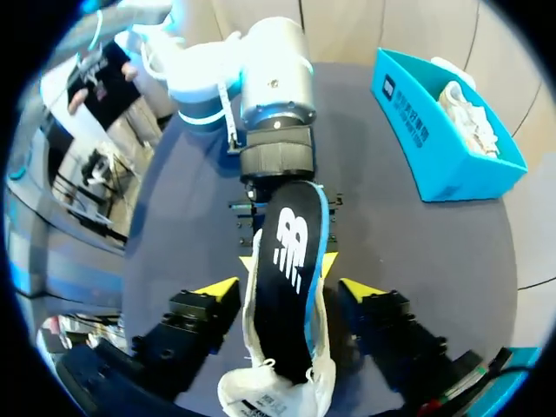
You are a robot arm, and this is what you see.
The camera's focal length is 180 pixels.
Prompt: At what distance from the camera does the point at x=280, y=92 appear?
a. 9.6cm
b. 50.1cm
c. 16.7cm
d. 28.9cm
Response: c

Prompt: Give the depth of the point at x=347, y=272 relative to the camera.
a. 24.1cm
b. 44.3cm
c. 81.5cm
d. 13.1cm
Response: a

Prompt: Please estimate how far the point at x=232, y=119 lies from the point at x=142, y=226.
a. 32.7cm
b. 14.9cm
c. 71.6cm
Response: a

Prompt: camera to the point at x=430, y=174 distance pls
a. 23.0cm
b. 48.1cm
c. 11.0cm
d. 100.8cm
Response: a

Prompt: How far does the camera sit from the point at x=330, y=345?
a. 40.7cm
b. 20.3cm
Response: b

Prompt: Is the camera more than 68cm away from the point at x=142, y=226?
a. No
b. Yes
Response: a

